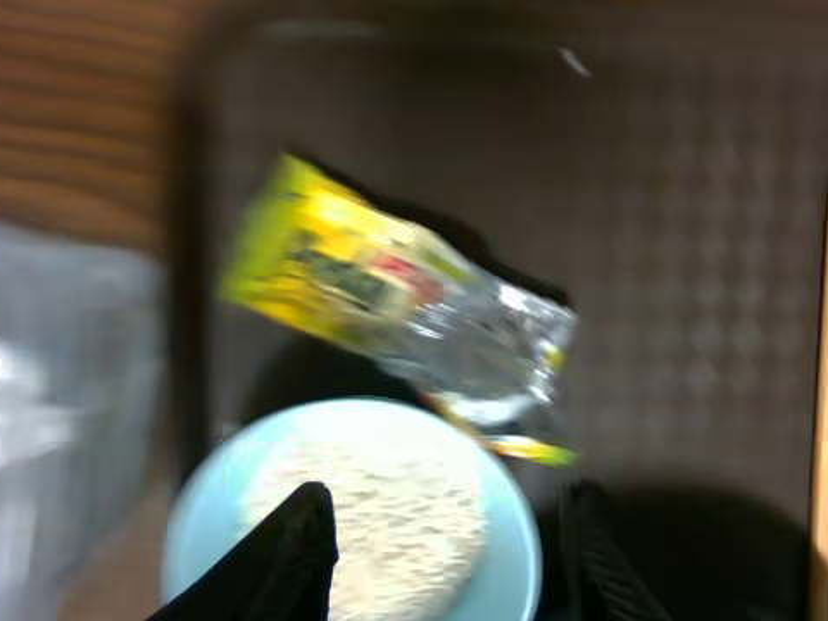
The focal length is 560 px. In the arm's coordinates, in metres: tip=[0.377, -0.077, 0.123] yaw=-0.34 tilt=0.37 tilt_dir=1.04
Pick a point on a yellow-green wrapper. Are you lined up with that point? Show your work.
Yellow-green wrapper: pixel (394, 311)
Where the gripper would land: (422, 372)
Error right in the image ≈ -0.011 m
Error up in the image ≈ 0.024 m
Image right, in the arm's axes = (cos(yaw), sin(yaw)) = (cos(-0.34), sin(-0.34)) = (0.943, -0.333)
Image up, in the arm's axes = (-sin(yaw), cos(yaw)) = (0.333, 0.943)
Move = error right × image right + error up × image up = -0.011 × (0.943, -0.333) + 0.024 × (0.333, 0.943) = (-0.002, 0.026) m
New position = tip + move = (0.377, -0.077) + (-0.002, 0.026) = (0.375, -0.051) m
Length of the move = √((-0.002)² + 0.026²) = 0.026 m
Lined up (within 0.02 m)? 0.026 ≥ 0.02, so no
